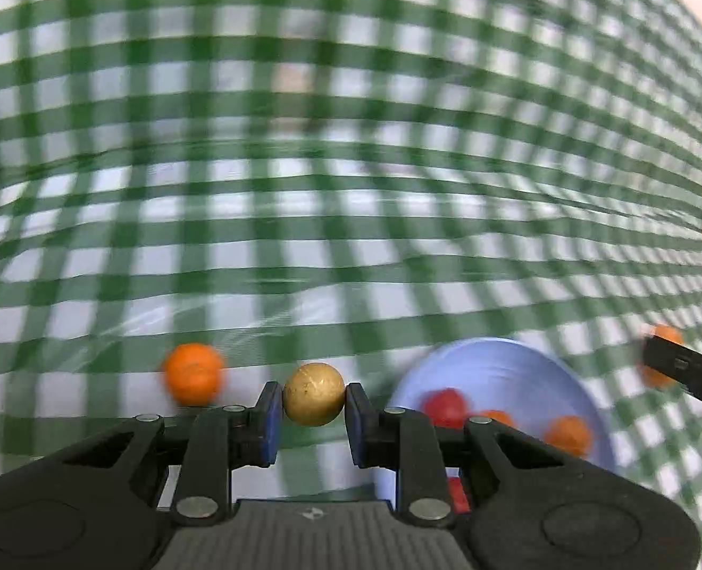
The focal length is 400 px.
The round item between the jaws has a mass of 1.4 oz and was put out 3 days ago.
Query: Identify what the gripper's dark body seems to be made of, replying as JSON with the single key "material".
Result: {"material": "plastic"}
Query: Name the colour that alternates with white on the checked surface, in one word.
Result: Green
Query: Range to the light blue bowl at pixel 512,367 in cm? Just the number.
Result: 28.7
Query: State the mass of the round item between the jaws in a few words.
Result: 1.4 oz
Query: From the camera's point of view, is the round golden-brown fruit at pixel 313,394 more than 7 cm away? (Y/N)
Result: Y
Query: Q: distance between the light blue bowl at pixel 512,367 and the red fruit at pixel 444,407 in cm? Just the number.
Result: 8.3
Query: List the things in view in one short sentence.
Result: There is a gripper holding a small round object, a bowl with round fruits in it, more round fruits outside it, and a checked cloth.
